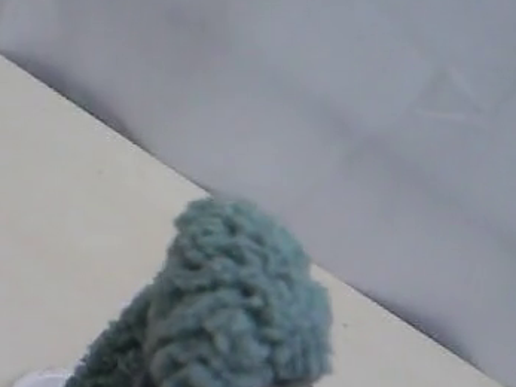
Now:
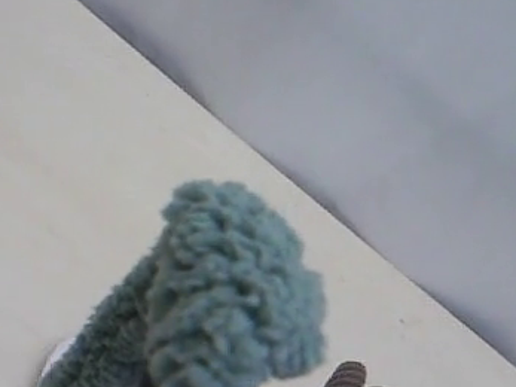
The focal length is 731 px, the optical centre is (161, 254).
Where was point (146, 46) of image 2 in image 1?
[79, 96]
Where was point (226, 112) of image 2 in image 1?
[161, 149]
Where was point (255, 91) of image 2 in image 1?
[184, 127]
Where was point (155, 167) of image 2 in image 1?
[97, 208]
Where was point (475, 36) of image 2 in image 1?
[370, 60]
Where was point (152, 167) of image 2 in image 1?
[94, 208]
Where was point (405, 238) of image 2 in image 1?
[341, 249]
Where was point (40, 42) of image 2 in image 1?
out of view
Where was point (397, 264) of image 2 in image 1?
[338, 273]
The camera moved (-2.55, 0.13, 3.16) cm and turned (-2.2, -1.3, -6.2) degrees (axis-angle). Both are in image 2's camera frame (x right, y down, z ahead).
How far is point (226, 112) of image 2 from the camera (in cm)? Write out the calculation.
Match in image 1: (161, 149)
Lens distortion: small
With the camera's turn undone = (161, 149) rotated by (2.2, 1.3, 6.2) degrees = (191, 122)
Parallax in x = 191 - 226 = -35 px
Pixels from centre = 191 - 161 = 30 px
Depth = (focal length × move right - pixels from centre × move ahead) / parallax = (731 × (-2.55) - 30 × 3.16) / (-35) = (-1864.05 - 94.8) / (-35) = -1958.85 / (-35) = 56.0 cm
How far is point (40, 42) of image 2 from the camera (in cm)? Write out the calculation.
Match in image 1: out of view, so can't triangulate
Estimated depth ≈ 50.8 cm
